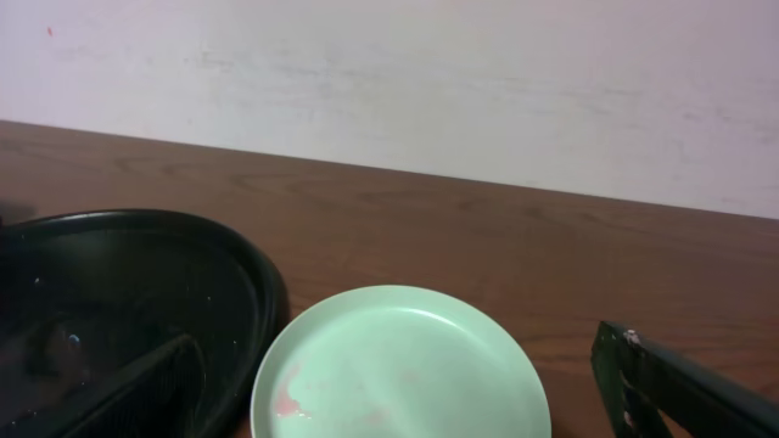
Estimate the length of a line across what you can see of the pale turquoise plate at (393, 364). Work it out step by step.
Actual size ≈ 18.5 cm
Edge pixels: (263, 361), (530, 361)
Size in the image = 530 - 263 = 267 px
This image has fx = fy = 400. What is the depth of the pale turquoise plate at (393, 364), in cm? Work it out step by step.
Distance = focal length · actual size / size in the image = 400 · 18.5 / 267 = 27.7 cm
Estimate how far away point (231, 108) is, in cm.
62.7
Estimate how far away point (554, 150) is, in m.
0.57
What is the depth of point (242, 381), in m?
0.27
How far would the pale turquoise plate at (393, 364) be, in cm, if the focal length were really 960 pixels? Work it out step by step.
Distance = focal length · actual size / size in the image = 960 · 18.5 / 267 = 66.5 cm
